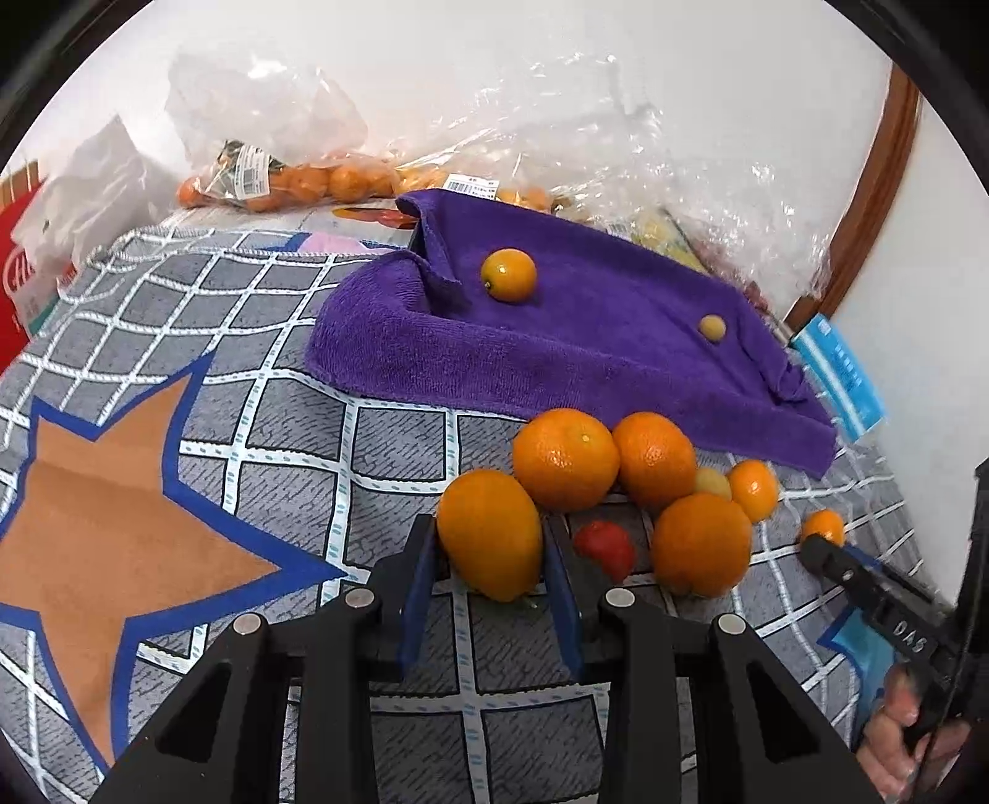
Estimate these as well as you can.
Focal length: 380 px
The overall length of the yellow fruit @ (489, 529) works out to 1.6 in.
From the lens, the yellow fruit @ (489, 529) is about 4.0 in away.
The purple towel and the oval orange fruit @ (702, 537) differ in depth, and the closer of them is the oval orange fruit.
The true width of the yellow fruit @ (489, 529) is 1.1 in.
